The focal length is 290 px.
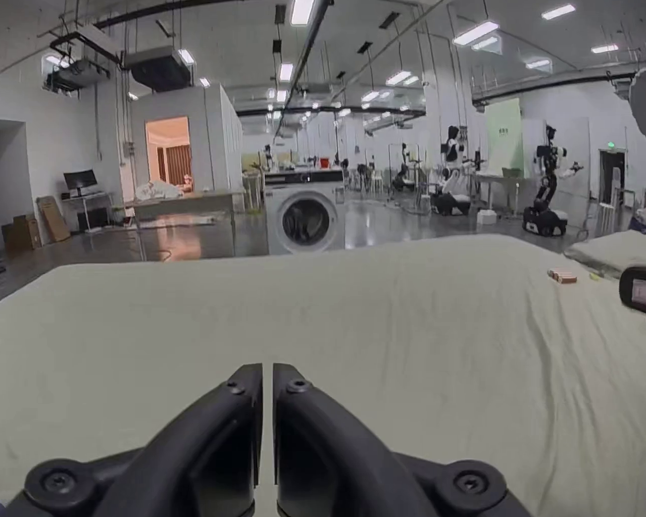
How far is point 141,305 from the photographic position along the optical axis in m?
0.595

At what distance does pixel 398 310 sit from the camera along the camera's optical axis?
60.9 cm

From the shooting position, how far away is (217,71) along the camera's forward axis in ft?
24.016

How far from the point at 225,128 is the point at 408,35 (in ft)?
19.197

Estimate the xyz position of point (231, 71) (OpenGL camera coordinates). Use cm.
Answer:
(-266.5, 592.0, -742.6)

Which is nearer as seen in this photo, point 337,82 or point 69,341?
point 69,341

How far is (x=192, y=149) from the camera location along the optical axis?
19.496 ft

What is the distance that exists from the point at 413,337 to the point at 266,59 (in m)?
9.633

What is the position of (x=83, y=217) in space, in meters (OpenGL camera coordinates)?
(-4.689, 0.770, -4.251)

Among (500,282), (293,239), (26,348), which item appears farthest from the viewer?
(293,239)

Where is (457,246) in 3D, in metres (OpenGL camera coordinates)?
(0.529, 0.042, -1.054)

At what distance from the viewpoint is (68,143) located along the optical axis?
3.906m

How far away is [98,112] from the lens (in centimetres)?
442.8

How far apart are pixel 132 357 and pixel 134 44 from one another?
24.778 ft

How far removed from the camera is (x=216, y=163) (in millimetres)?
6169

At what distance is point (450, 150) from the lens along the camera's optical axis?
4510 millimetres

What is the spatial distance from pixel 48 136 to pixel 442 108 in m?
8.734

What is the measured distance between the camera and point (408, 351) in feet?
1.547

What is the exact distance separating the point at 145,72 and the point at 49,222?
3.553m

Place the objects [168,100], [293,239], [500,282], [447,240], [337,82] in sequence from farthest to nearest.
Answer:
[337,82] > [168,100] > [293,239] > [447,240] > [500,282]

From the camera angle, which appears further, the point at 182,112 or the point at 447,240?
the point at 182,112

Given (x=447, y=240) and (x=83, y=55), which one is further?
(x=83, y=55)

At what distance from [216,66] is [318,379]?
32.163 feet
